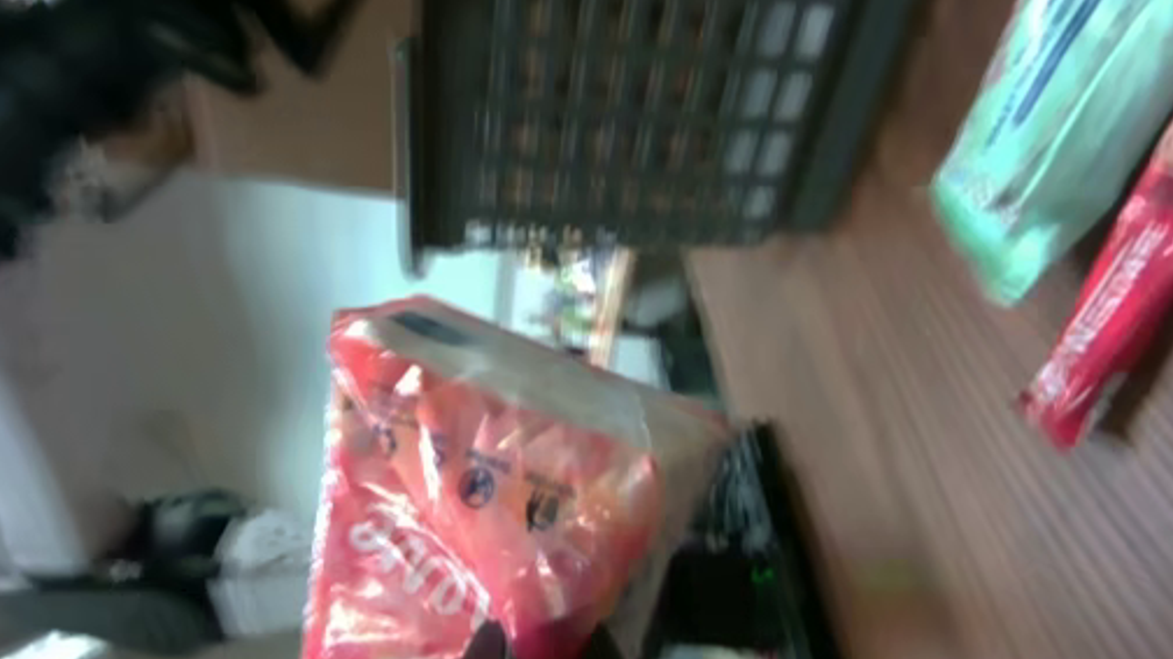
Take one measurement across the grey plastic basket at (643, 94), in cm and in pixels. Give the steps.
Real size ≈ 27.6 cm
Edge pixels: (410, 107), (873, 107)
Size in pixels = 873 − 410 = 463 px
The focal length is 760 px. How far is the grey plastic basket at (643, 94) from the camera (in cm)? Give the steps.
Depth = focal length × real size ÷ size in pixels = 760 × 27.6 ÷ 463 = 45.3 cm
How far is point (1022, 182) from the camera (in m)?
0.269
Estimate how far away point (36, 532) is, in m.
0.403
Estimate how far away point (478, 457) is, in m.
0.101
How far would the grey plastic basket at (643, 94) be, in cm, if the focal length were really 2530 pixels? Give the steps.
Depth = focal length × real size ÷ size in pixels = 2530 × 27.6 ÷ 463 = 150.8 cm
